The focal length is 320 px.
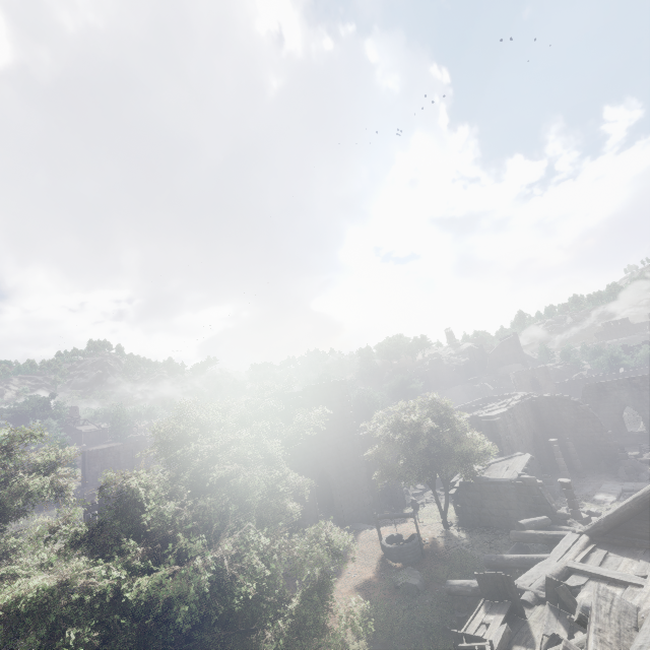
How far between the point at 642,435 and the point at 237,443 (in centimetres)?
4437

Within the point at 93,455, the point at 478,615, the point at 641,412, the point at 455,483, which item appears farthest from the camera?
the point at 93,455

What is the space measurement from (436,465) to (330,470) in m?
7.64

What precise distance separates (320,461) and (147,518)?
16.3 metres

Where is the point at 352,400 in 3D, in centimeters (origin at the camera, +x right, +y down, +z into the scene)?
(336, 910, 3909)

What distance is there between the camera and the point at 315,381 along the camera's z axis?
174 feet

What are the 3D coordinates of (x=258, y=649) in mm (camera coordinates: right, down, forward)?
(-1350, 6583, 6594)

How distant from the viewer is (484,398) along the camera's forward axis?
4691 centimetres

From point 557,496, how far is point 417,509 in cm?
1022

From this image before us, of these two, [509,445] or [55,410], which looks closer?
[509,445]

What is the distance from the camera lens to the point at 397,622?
11891mm

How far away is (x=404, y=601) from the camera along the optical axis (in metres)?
12.7

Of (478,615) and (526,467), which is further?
(526,467)

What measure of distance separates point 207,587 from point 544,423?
37.6 m

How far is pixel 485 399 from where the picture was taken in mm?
46781

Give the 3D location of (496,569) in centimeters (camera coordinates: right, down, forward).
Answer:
(631, 900, 1198)

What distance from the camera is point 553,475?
30438mm

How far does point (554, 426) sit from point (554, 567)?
2783cm

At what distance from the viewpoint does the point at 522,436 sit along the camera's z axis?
30.2 metres

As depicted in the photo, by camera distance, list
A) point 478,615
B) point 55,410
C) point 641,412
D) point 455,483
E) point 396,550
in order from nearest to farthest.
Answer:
point 478,615 → point 396,550 → point 455,483 → point 641,412 → point 55,410

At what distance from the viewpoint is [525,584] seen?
927 cm

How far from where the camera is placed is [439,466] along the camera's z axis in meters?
18.5

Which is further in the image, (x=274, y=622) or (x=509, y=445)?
(x=509, y=445)
